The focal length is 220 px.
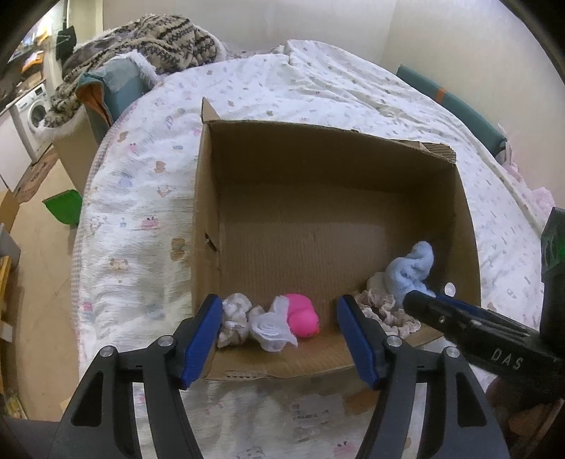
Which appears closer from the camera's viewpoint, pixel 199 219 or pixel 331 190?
pixel 199 219

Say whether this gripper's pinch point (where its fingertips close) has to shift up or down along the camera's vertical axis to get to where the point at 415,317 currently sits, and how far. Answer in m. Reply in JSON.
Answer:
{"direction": "down", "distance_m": 0.021}

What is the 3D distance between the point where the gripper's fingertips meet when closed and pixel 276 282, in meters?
0.097

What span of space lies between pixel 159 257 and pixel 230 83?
611 millimetres

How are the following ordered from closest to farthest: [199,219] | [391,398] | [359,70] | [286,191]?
[391,398], [199,219], [286,191], [359,70]

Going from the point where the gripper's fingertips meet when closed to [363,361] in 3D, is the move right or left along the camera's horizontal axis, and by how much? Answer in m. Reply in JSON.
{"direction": "right", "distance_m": 0.033}

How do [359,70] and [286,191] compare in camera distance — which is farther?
[359,70]

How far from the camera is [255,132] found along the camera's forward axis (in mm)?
162

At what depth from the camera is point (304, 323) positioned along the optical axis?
0.185 m

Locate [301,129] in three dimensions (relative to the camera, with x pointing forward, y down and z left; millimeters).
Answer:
(161, -90, -18)

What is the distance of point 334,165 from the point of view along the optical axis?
0.712ft

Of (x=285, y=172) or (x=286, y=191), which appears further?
(x=286, y=191)

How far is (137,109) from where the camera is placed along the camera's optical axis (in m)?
0.310

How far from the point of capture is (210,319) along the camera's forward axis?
0.323ft

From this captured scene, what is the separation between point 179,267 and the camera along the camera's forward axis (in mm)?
228

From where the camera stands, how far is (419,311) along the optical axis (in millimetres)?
122

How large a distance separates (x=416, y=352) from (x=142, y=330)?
23.0 cm

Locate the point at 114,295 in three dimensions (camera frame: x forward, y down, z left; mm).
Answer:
(188, 63, 187)

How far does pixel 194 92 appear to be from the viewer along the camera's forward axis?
1.408 ft

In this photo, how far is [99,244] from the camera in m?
0.203

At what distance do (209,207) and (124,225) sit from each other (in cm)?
15.4

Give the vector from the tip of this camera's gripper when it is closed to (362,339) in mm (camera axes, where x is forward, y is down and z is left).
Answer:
(-52, 6, -35)

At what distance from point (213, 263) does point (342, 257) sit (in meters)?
0.143

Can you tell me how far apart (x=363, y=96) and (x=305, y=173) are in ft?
2.387

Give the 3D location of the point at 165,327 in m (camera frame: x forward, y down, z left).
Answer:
(0.189, 0.090, 0.118)

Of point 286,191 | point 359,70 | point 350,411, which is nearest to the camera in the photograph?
point 350,411

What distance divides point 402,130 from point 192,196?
0.692 meters
